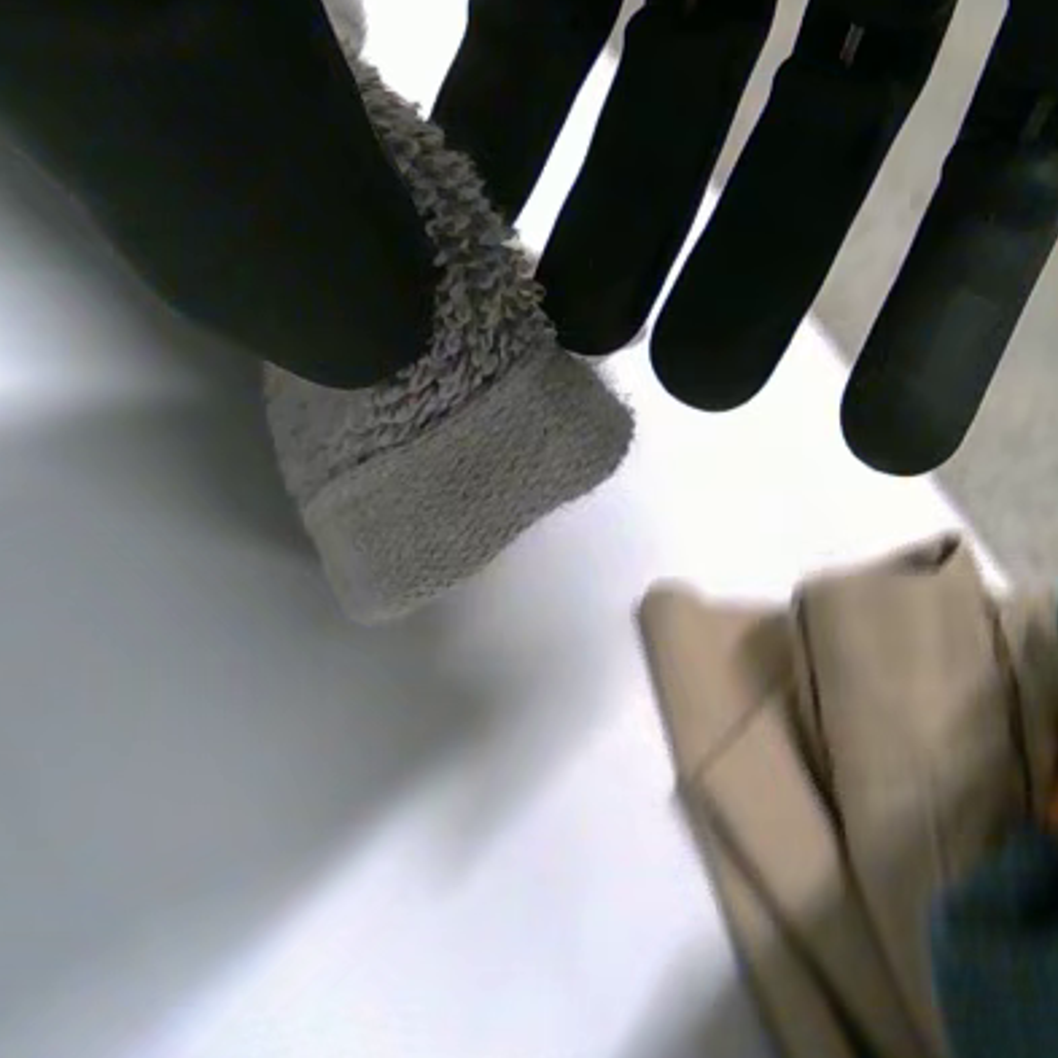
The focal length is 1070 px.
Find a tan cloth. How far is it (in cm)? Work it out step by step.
Position in the image: (865, 736)
Opposite edges: (706, 854), (1044, 798)
Apparent span = √((1044 - 706)² + (854 - 798)²) = 343 px
Actual span ≈ 6.7 cm
Depth = focal length · actual span / apparent span = 1070 · 6.7 / 343 = 20.9 cm
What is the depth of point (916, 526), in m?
0.506
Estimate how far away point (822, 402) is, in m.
0.502
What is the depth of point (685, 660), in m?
0.237
